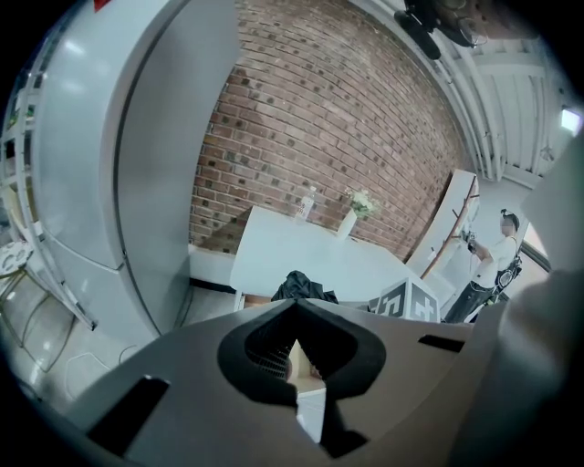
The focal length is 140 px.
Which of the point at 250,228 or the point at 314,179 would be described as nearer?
the point at 250,228

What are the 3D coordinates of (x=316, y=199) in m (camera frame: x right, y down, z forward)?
(0.146, -0.196, 0.840)

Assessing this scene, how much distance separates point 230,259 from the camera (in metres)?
0.879

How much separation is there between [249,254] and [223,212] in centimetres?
51.3

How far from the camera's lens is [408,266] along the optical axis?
4.292ft

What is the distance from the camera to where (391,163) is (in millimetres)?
820

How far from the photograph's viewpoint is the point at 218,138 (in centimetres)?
57.9

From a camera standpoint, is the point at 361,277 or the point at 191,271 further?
the point at 191,271

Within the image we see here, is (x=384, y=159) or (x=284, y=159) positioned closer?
(x=284, y=159)

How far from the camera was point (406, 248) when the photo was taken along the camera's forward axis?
129.8 cm

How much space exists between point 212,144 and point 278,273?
712 millimetres

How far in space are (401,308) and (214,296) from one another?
1.134 metres

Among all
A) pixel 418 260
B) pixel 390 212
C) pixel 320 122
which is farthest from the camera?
pixel 418 260

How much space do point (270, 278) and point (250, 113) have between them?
0.763 m

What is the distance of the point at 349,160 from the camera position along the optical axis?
30.13 inches

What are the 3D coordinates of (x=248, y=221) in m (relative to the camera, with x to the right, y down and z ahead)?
(-0.185, -0.041, 0.567)

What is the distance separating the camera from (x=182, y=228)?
0.610 m

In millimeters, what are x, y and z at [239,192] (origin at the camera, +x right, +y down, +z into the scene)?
(-296, -212, 731)

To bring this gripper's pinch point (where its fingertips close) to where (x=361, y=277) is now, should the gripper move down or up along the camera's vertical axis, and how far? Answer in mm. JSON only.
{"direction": "down", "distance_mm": 137}

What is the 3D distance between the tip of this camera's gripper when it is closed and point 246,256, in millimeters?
285

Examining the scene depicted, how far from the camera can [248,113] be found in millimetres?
555

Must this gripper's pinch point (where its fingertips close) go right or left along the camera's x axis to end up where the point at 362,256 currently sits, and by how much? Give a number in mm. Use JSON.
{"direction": "right", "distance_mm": 389}

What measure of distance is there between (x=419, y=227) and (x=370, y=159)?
3.493 feet

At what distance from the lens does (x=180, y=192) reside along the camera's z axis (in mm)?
486

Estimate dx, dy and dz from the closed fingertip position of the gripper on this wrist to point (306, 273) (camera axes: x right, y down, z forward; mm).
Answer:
(33, 74, 293)

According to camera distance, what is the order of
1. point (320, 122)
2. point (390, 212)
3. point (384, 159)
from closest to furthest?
point (320, 122)
point (384, 159)
point (390, 212)

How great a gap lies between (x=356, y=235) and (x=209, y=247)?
1083 mm
